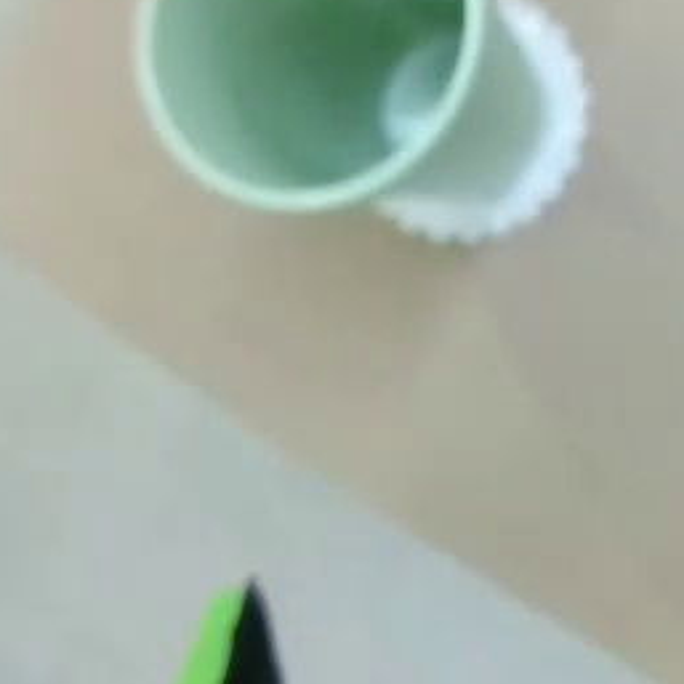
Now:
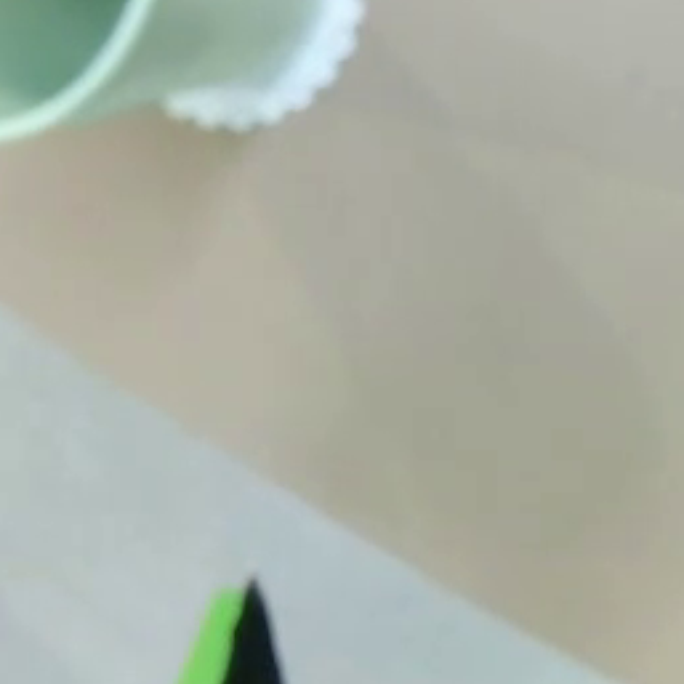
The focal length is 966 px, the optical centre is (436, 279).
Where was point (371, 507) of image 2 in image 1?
[584, 612]
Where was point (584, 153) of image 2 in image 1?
out of view
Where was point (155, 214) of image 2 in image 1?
[381, 322]
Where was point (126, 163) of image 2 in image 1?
[353, 273]
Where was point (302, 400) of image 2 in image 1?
[520, 505]
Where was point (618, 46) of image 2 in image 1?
out of view
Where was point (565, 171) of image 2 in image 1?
out of view
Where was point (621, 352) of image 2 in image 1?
out of view
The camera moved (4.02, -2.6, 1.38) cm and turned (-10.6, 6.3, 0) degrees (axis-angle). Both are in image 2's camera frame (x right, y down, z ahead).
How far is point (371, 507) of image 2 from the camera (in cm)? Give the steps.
Same point in image 1: (584, 612)
Lens distortion: too large to triangulate
Depth ~ 35.2 cm
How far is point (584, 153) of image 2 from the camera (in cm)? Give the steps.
Same point in image 1: out of view, so can't triangulate
Depth ~ 31.3 cm
